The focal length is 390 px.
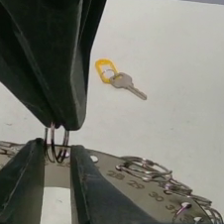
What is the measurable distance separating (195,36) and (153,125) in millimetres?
186

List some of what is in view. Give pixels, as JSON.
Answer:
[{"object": "wavy silver wire keyring", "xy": [150, 171]}, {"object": "tiny silver split ring", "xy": [57, 143]}]

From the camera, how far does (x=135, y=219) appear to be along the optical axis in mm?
79

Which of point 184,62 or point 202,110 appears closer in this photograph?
point 202,110

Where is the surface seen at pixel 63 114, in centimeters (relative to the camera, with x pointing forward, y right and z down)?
(12.9, -1.6, 0.1)

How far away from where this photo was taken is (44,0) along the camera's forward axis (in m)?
0.078

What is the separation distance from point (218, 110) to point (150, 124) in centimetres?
7.7

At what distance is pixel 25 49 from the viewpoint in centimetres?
10.0

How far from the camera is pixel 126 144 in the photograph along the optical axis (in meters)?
0.397

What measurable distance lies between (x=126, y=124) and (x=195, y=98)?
0.088 m

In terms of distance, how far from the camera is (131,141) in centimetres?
39.9

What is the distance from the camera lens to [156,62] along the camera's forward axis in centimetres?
49.8

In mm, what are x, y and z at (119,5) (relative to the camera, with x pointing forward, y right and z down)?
(608, 11, -166)

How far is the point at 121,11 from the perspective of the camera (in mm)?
595

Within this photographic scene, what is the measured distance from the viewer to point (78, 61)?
0.418 feet

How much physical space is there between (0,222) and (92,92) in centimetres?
38.3

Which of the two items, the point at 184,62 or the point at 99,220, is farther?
the point at 184,62

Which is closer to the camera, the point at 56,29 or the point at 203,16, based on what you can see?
the point at 56,29
